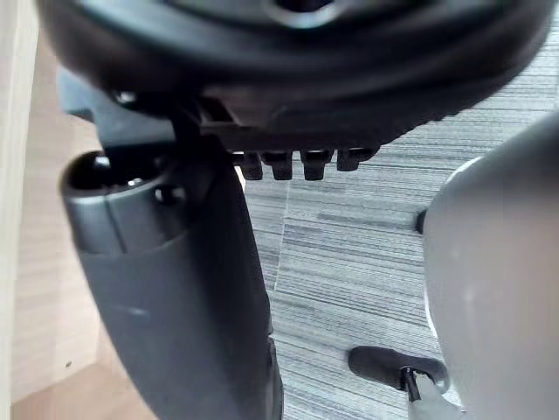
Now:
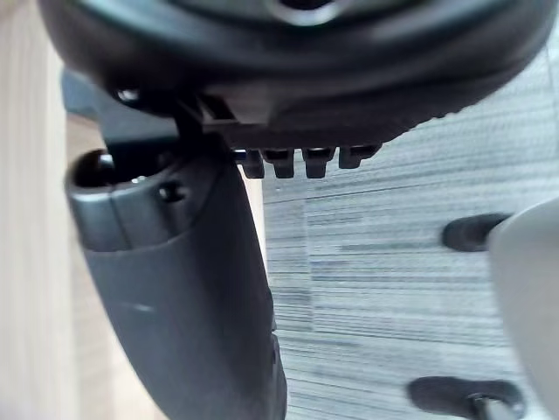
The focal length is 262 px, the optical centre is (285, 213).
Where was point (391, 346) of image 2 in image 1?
[343, 314]
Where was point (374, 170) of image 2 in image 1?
hidden
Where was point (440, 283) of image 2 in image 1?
[403, 264]
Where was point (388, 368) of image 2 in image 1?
[335, 333]
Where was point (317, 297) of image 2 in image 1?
[285, 259]
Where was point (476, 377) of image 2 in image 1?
[413, 354]
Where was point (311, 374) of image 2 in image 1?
hidden
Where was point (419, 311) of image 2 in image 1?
[377, 286]
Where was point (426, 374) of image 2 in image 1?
[368, 344]
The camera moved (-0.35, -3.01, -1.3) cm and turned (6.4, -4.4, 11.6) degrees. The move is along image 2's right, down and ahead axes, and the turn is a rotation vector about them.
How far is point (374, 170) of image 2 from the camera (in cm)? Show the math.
In image 1: hidden, so can't triangulate
Depth ~ 58.6 cm
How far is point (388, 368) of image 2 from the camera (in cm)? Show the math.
In image 1: (335, 333)
Lens distortion: small
Corrected for the turn = (335, 333) rotated by (-6.4, 4.4, -11.6) degrees = (388, 357)
Disparity in y = 357 - 368 = -11 px
Pixels from centre = 357 - 213 = 144 px
Depth = (focal length * move down - pixels from centre * move ahead) / disparity = (262 * (-3.01) - 144 * (-1.3)) / (-11) = (-788.62 - (-187.2)) / (-11) = -601.42 / (-11) = 54.7 cm
